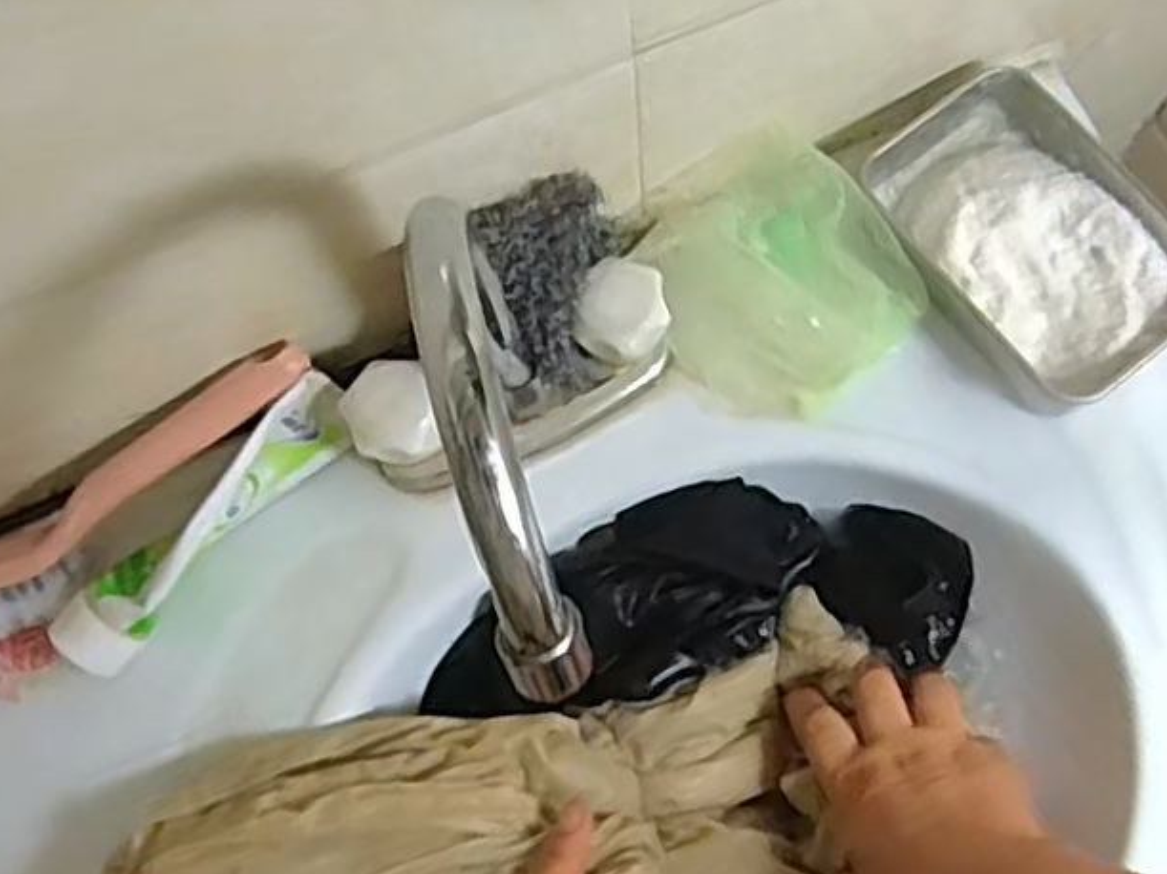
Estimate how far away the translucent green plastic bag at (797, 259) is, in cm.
52.8
